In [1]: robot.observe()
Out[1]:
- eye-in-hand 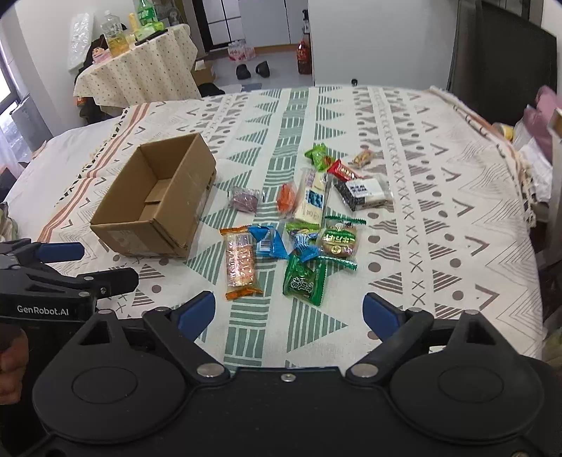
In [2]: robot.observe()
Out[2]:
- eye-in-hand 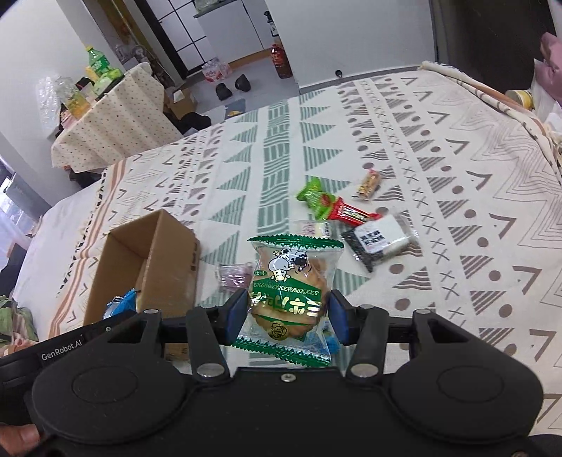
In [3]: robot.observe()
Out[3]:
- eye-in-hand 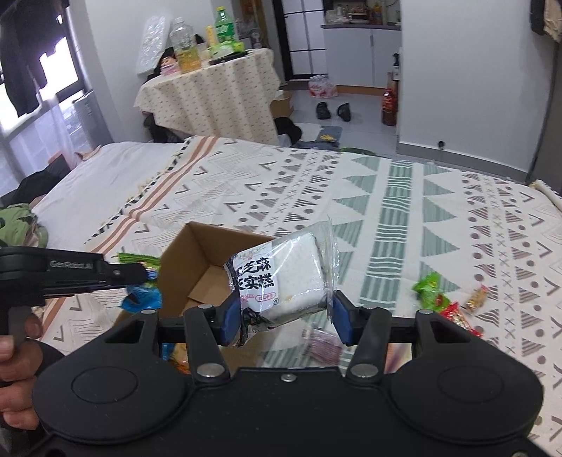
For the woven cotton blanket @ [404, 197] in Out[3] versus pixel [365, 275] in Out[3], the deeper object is the woven cotton blanket @ [404, 197] in Out[3].
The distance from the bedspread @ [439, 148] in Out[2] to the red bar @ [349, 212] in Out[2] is 205 mm.
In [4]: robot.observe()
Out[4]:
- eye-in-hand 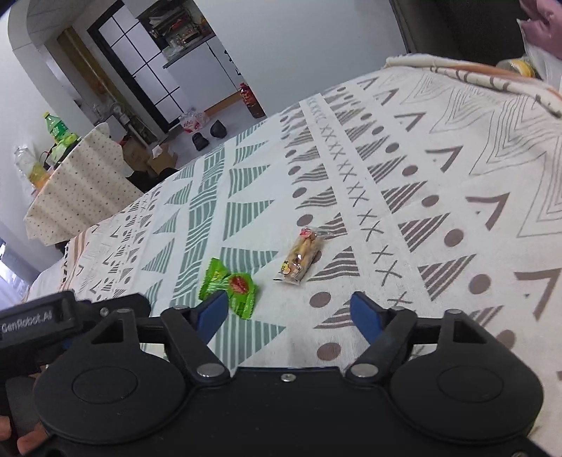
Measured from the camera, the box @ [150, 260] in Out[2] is 294 mm away.
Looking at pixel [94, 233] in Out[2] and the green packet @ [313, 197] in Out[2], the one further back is pixel [94, 233] in Out[2].
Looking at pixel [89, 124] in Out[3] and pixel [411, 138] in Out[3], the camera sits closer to pixel [411, 138] in Out[3].
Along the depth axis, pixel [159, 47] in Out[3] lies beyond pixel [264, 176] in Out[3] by 666 mm.
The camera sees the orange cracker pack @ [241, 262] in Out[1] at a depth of 351 mm.
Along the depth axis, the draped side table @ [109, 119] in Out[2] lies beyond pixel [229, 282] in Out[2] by 417 mm.
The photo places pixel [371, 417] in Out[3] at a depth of 41 mm.
